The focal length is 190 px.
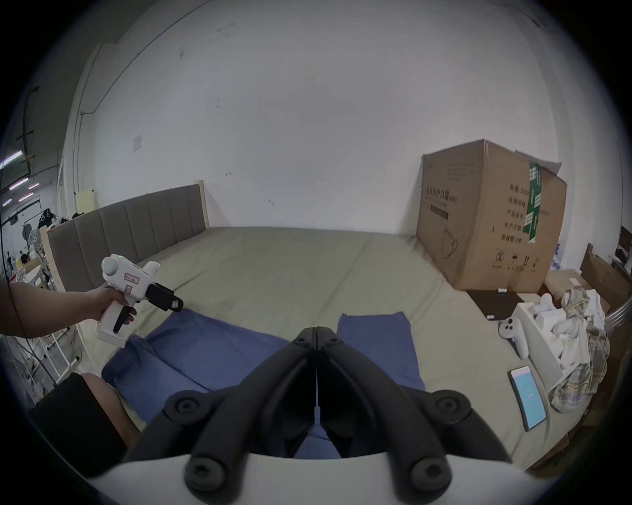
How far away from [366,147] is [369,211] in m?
0.384

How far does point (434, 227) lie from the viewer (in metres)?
0.756

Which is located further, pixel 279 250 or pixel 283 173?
pixel 283 173

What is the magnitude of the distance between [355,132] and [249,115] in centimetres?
71.6

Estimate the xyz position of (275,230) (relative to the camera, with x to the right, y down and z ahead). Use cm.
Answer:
(-25.3, -14.1, 115.6)

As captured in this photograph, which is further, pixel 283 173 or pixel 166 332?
pixel 283 173

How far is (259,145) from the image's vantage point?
1057 mm

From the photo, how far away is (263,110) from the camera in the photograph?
3.132 feet

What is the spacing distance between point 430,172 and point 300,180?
29.67 inches

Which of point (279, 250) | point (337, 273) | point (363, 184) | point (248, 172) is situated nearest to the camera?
point (337, 273)

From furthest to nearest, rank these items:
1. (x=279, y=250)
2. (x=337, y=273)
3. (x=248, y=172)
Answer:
(x=248, y=172) → (x=279, y=250) → (x=337, y=273)

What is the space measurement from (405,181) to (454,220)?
0.499 metres

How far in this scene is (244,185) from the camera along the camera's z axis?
46.56 inches

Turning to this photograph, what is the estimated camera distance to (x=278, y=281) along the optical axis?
0.595 meters

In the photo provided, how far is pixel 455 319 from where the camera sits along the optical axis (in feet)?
1.279

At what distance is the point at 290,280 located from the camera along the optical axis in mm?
598

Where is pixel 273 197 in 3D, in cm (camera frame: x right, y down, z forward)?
(-28.2, -36.7, 117.6)

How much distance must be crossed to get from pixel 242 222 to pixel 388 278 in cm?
109.5

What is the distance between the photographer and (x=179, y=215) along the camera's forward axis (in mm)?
1036

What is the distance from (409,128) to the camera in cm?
83.4

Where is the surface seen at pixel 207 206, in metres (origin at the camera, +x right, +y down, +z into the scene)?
(-0.870, -0.366, 1.307)

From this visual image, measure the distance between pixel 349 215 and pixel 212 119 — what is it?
1.255 meters

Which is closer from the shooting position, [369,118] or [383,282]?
[383,282]
